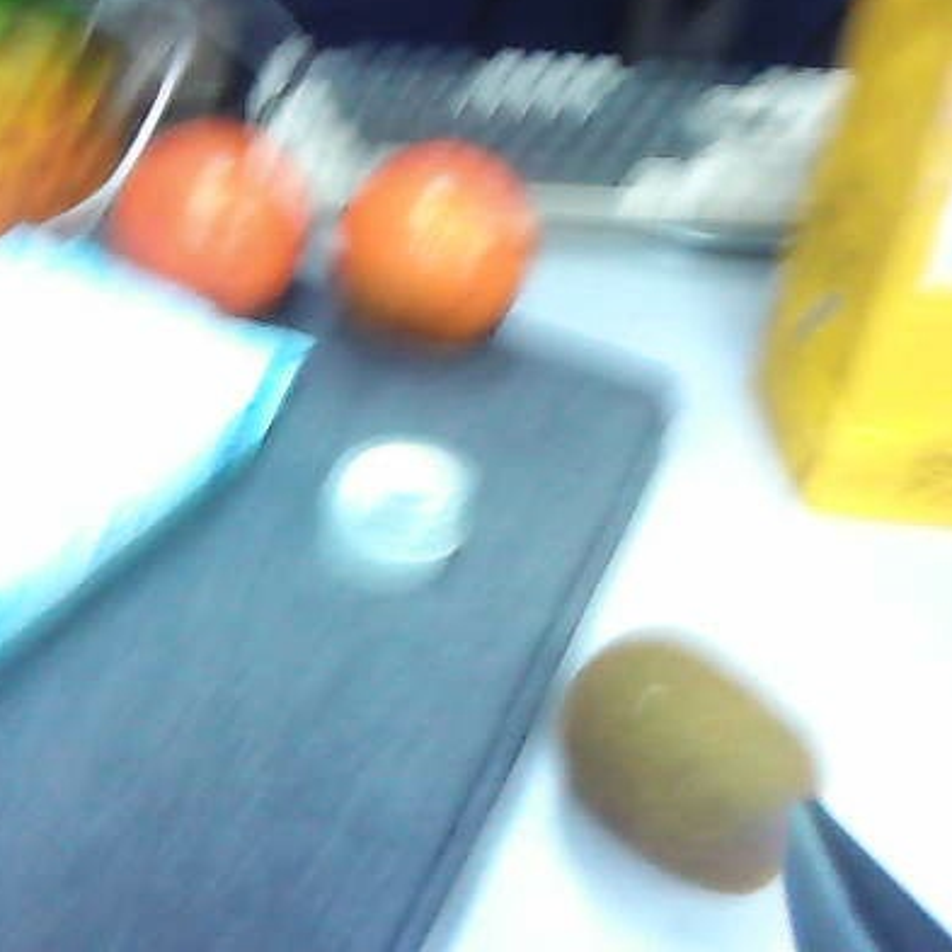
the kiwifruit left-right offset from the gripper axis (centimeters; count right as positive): +6
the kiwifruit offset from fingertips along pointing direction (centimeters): 12
